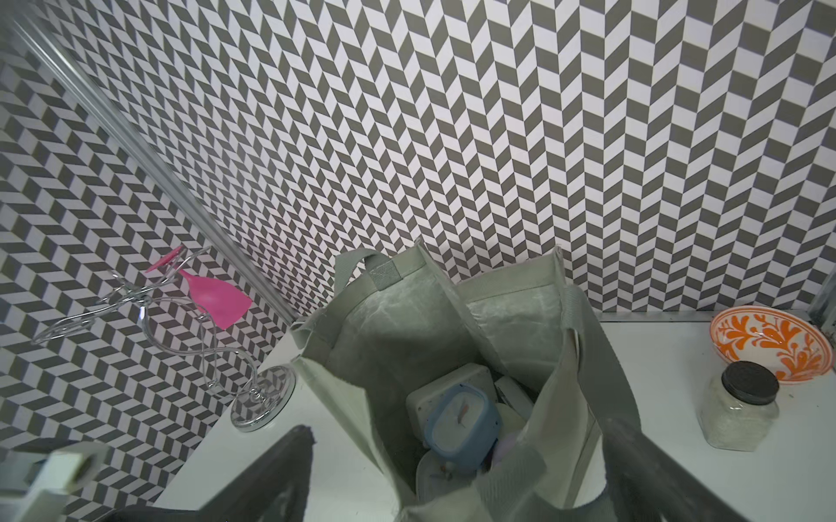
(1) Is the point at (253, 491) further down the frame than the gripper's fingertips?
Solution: yes
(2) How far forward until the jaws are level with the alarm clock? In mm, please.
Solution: around 182 mm
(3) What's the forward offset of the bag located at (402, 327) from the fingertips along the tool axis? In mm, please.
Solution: around 254 mm
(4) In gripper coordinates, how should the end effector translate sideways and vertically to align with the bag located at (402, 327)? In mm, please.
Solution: 37 mm to the left, 154 mm down
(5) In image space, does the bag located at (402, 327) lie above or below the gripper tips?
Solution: above
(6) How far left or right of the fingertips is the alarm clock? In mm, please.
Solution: 45 mm to the right
